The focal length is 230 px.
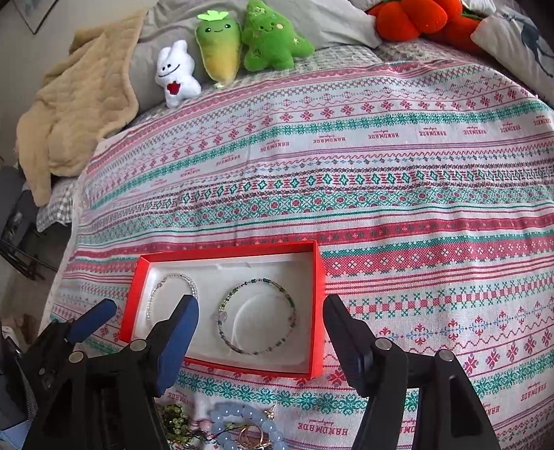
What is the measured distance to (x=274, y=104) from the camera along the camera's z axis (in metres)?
0.316

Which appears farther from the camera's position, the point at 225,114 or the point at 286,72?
the point at 286,72

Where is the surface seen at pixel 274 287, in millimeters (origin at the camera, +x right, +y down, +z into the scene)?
(-1, 47, 170)

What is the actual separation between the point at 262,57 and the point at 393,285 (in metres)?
0.526

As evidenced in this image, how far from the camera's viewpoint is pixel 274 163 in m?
0.283

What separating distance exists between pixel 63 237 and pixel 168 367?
3.301ft

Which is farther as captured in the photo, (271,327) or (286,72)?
(286,72)

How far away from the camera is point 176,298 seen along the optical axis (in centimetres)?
19.5

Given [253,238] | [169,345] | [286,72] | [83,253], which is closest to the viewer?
[169,345]

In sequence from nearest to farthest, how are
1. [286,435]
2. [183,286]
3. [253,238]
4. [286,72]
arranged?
1. [286,435]
2. [183,286]
3. [253,238]
4. [286,72]

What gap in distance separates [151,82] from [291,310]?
0.753 meters

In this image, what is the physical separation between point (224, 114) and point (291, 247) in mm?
293

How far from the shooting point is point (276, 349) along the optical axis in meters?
0.145

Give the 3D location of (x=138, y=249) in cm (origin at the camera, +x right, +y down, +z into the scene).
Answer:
(-19.6, 3.3, 28.5)

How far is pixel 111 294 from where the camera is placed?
248 millimetres

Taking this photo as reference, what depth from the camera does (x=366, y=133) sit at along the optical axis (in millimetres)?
265

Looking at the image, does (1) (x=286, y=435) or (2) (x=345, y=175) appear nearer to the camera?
(1) (x=286, y=435)

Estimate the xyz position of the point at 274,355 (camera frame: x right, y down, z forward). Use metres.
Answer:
(-0.001, 0.090, 0.142)

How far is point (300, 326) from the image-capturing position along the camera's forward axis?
14.7cm

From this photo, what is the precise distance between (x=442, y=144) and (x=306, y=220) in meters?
0.206

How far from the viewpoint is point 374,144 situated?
0.844ft

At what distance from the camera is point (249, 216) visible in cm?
24.6

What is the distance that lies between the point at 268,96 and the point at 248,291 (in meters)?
0.298
